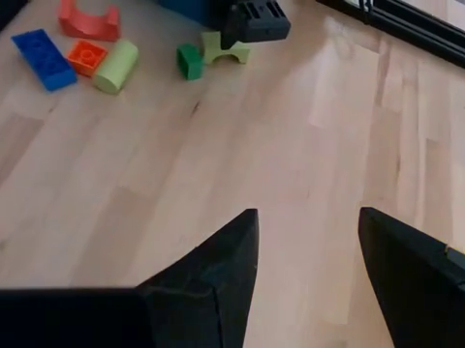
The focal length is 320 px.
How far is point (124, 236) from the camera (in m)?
0.314
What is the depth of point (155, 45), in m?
0.407
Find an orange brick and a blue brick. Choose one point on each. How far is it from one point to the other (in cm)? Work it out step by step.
Orange brick: at (89, 55), depth ≈ 35.2 cm
Blue brick: at (42, 58), depth ≈ 33.2 cm
Offset across the image ≈ 4.0 cm
Depth offset = 35.2 − 33.2 = 2.0 cm
Distance = √(offset across the image² + depth offset²) = √(4.0² + 2.0²) = 4.5 cm
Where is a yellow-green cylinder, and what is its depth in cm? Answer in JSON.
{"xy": [113, 66], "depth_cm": 35.1}
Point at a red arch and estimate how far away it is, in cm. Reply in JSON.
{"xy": [90, 17], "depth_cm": 37.0}
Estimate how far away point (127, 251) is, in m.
0.310
